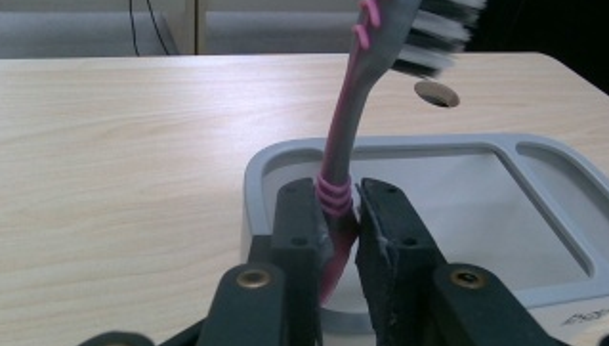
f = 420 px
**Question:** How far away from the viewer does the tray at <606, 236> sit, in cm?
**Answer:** 16.3 cm

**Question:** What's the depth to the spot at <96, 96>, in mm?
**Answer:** 334 mm

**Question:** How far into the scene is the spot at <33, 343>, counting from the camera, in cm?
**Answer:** 19.0 cm

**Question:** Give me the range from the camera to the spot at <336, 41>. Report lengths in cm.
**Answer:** 190.4 cm

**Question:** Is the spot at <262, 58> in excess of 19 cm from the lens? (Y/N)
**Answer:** Y

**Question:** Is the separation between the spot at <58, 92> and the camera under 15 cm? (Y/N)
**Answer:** N

